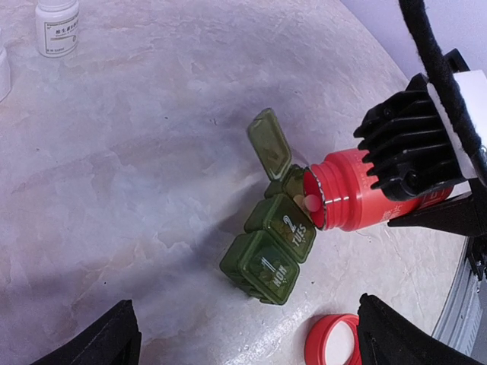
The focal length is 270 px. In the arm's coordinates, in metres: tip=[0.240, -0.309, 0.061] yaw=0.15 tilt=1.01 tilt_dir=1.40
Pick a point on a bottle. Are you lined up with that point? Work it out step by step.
Bottle: pixel (56, 15)
Where the gripper would land, going straight down: (203, 314)
Offset right in the picture ~ -0.133 m
Offset up in the picture ~ 0.160 m
Picture right, in the arm's axes = (cos(yaw), sin(yaw)) = (cos(0.15), sin(0.15)) = (0.989, 0.149)
Picture up, in the arm's axes = (-sin(yaw), cos(yaw)) = (-0.149, 0.989)
Move = offset right * picture right + offset up * picture up = -0.133 * (0.989, 0.149) + 0.160 * (-0.149, 0.989) = (-0.155, 0.138) m
Goal = tip + move = (0.240, -0.309) + (-0.155, 0.138) = (0.085, -0.171) m
Distance to move = sqrt((-0.155)**2 + 0.138**2) = 0.208 m
Lined up (within 0.02 m)? 0.208 >= 0.02, so no
